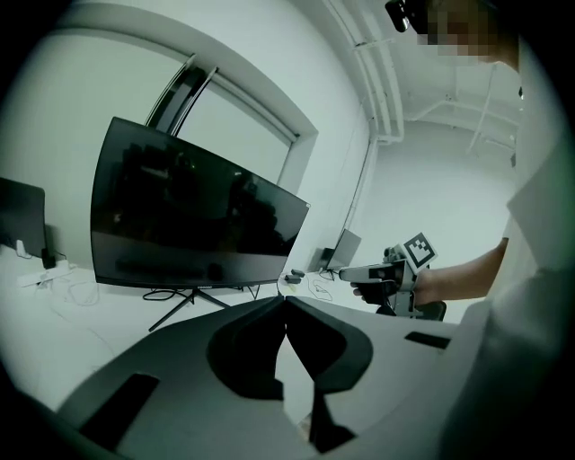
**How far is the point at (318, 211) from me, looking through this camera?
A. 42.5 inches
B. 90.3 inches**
A

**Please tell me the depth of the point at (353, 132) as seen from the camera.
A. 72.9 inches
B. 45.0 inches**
B

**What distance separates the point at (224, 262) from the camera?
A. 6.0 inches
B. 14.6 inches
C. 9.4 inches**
B

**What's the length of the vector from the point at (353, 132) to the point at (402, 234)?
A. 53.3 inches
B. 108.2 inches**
A

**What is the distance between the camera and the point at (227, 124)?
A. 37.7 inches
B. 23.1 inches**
B

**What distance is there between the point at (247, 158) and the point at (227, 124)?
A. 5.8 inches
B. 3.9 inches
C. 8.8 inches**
C

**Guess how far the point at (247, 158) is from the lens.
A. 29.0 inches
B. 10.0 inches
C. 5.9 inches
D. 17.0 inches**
A

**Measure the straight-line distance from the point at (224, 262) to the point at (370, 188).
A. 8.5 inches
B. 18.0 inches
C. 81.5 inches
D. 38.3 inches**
C

